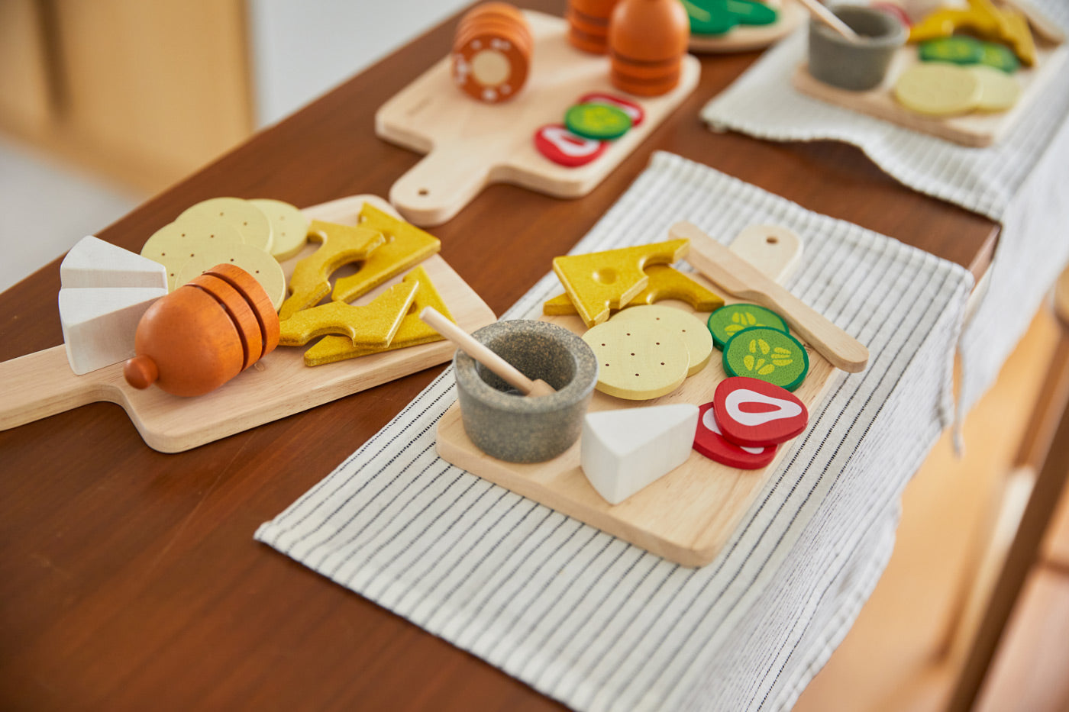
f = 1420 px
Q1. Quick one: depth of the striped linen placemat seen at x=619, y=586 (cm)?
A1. 57.5

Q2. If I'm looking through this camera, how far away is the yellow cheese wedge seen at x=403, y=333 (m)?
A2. 0.660

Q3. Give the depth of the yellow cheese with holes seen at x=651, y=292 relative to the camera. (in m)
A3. 0.682

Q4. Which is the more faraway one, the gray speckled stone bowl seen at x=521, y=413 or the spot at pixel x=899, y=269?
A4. spot at pixel x=899, y=269

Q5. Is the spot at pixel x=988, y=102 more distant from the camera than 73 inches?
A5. nope

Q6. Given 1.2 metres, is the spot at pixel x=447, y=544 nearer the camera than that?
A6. yep

